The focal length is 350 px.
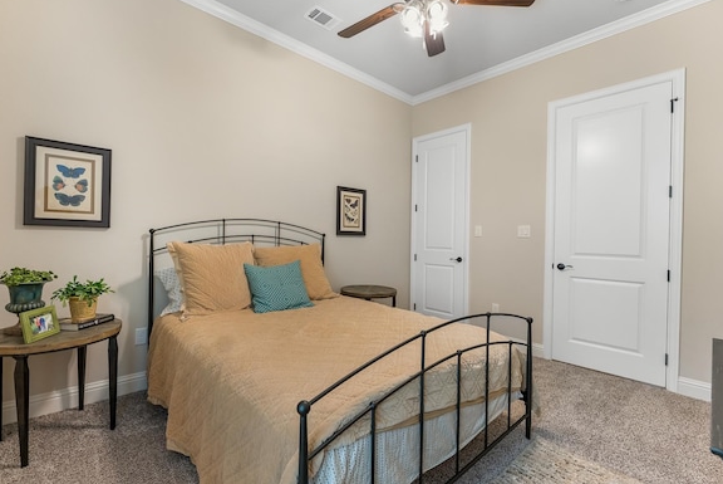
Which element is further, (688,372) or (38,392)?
(688,372)

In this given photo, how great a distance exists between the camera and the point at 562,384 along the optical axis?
2.72m

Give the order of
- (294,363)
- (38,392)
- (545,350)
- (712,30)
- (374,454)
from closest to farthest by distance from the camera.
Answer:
(374,454)
(294,363)
(38,392)
(712,30)
(545,350)

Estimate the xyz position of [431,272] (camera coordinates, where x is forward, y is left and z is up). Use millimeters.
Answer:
(4223, -833, -367)

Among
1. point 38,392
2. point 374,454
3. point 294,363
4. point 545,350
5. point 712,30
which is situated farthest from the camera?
point 545,350

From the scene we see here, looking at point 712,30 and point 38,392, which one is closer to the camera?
point 38,392

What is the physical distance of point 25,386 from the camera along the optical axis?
1591mm

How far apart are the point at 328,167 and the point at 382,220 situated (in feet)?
3.12

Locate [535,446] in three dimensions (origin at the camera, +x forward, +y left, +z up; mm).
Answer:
(1869, -928, -1097)

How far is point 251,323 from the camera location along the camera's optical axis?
2008 mm

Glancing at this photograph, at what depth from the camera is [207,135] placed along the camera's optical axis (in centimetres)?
271

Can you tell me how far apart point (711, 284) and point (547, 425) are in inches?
63.2

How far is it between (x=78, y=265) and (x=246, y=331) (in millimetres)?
1250

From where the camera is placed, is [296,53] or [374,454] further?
[296,53]

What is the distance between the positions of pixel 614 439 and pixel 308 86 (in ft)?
11.6

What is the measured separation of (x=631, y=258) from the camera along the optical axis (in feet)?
9.32

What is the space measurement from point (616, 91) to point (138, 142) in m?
3.70

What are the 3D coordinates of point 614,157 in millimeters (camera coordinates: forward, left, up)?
(2946, -2077, 688)

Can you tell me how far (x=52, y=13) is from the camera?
2082 millimetres

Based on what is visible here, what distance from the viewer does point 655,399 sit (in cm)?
250

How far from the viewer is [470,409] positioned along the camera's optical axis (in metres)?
1.60

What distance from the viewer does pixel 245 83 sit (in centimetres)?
293

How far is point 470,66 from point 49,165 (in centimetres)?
358
